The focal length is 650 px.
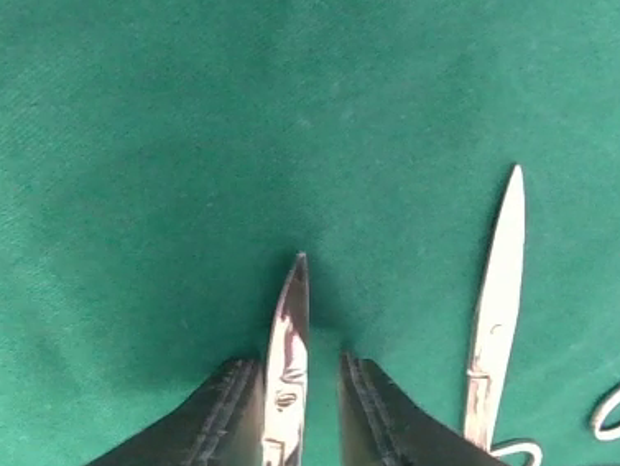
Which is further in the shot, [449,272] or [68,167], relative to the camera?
[449,272]

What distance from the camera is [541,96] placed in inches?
4.94

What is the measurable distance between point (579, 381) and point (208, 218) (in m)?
0.134

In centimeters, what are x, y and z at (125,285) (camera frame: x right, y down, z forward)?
(-3.4, 1.0, 12.0)

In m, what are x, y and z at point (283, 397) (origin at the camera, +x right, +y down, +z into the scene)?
(-0.006, 0.038, 0.145)

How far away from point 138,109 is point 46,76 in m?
0.014

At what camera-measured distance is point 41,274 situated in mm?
112

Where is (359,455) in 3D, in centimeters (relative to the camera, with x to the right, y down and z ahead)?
(0.8, 3.7, 10.7)

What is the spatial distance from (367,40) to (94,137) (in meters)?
0.046

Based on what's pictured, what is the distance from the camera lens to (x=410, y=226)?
134 millimetres

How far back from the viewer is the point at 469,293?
15.3cm

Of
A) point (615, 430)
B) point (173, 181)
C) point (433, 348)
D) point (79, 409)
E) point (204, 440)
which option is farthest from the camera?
point (615, 430)

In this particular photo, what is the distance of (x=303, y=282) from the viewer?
0.130m

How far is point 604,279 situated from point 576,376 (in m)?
0.039

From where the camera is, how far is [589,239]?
15.5 centimetres

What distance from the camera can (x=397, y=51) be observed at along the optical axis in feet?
0.360

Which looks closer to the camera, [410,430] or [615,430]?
[410,430]

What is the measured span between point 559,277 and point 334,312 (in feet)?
0.195

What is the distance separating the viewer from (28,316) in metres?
0.117

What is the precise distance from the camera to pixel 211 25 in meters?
0.098

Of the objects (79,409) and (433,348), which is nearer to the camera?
(79,409)

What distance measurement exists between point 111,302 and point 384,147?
58mm

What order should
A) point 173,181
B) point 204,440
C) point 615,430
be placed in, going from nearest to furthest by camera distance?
point 204,440 < point 173,181 < point 615,430
